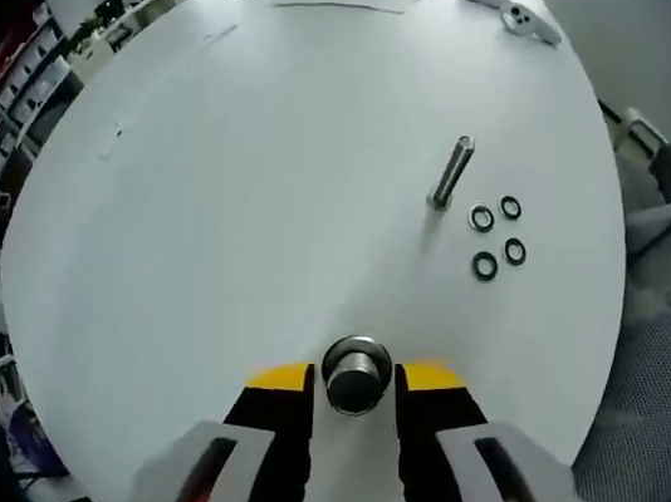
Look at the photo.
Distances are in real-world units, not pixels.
From the point at column 566, row 283 to the point at column 140, row 165 it is 0.40 metres.
The distance from the camera to the point at column 566, row 283 is 0.14 metres.
The depth at the point at column 542, row 64 is 0.22 metres.
Straight-line distance, the point at column 287, row 25 to the point at column 241, row 427: 0.43 metres.
The point at column 391, row 259 has a depth from the camera of 0.16 metres.
The distance separating the point at column 391, row 259 and the point at column 542, row 64 is roughly 0.38 metres.
Measured from the camera, the farther of the point at column 287, row 25 and the point at column 140, row 165 is the point at column 287, row 25.
